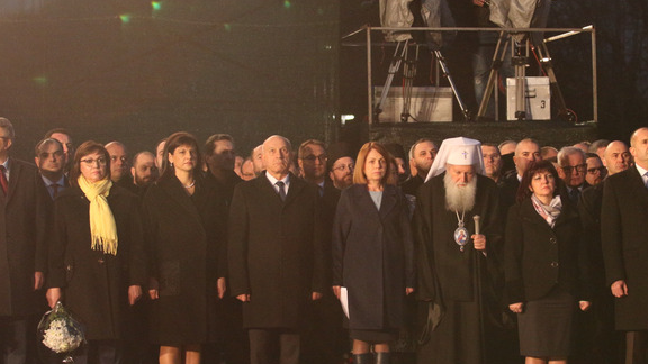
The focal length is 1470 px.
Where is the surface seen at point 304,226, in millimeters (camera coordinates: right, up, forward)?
(-144, -326, 10798)

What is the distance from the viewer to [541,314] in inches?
417

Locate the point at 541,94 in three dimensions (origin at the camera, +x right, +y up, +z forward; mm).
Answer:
(2343, 938, 15785)

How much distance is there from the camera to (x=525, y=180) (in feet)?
35.7

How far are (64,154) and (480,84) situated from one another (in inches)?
255

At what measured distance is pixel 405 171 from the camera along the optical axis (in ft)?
40.6

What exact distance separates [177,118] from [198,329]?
4.83 meters

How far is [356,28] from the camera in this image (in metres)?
16.9

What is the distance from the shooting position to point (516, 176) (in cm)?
1166

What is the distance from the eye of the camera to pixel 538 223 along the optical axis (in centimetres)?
1075

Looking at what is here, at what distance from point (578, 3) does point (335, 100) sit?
57.5 feet

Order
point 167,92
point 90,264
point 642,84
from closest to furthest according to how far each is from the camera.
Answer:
point 90,264
point 167,92
point 642,84

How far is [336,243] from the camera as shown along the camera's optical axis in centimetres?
1067

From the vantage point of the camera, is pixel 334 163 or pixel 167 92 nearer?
pixel 334 163

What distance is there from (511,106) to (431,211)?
17.2ft

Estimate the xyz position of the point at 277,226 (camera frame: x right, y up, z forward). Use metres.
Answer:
(-0.34, -0.32, 10.69)

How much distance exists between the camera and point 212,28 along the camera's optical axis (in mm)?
15228

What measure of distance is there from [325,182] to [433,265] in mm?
1231

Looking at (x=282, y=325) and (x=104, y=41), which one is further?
(x=104, y=41)

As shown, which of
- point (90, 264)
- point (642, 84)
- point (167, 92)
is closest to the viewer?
point (90, 264)

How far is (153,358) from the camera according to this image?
36.4ft

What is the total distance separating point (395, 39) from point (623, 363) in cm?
584

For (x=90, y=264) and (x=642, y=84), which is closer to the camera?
(x=90, y=264)
